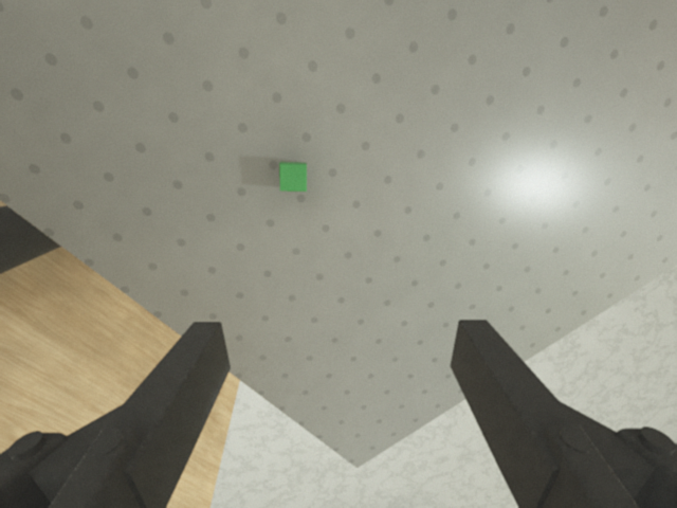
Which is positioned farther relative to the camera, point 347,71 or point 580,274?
point 580,274

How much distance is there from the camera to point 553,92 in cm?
24.3

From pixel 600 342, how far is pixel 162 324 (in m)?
2.16

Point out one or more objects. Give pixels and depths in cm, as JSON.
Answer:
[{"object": "cube", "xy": [293, 176], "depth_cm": 22.0}]

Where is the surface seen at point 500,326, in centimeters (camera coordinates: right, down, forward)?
(19.0, 8.5, 33.3)

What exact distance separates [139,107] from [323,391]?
1.052 ft

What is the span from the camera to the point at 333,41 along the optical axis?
0.686 feet

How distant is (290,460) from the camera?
164.3 centimetres

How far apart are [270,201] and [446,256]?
0.591ft

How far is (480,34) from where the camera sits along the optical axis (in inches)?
8.66

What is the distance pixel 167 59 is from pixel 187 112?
1.34 inches

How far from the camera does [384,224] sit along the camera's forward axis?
0.876ft

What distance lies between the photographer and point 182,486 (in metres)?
0.51

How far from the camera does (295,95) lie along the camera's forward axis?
0.22 m

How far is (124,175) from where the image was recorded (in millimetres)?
223

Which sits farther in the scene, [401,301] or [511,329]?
[511,329]

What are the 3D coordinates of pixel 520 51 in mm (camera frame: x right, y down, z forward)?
(146, -162, 228)

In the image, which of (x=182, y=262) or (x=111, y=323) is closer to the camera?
(x=182, y=262)
